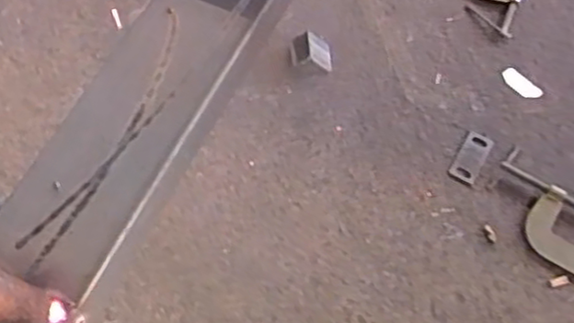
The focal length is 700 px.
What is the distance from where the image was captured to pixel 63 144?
0.27 m

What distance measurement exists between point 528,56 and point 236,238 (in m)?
0.69

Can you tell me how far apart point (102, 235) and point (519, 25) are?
1333 millimetres

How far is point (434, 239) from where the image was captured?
114.6 centimetres

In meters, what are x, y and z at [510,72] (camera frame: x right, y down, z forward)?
(0.401, -0.165, 1.328)

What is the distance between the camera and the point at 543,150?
1270 mm

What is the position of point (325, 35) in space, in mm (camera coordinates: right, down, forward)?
(69, -238, 1318)

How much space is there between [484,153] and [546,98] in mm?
186

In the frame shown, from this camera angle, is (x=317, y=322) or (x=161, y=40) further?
(x=317, y=322)

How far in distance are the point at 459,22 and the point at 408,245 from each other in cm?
47.3

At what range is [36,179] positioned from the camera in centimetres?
26.3

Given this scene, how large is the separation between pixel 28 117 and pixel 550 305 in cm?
87.0

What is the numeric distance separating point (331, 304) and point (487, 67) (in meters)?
0.56

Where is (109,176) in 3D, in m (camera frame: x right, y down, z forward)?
(-0.070, 0.006, 0.268)

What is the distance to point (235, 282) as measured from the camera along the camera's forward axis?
1.05 meters

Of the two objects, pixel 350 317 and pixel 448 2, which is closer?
pixel 350 317

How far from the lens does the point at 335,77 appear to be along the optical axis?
1270 millimetres

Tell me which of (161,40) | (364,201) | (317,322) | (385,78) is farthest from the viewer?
(385,78)

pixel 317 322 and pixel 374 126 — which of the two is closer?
pixel 317 322

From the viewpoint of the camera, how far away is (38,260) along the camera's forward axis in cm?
25.2

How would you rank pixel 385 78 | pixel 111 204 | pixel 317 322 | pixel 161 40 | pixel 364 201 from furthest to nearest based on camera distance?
pixel 385 78 → pixel 364 201 → pixel 317 322 → pixel 161 40 → pixel 111 204

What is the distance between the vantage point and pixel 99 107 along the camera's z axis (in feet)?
0.92

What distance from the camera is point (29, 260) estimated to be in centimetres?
25.1
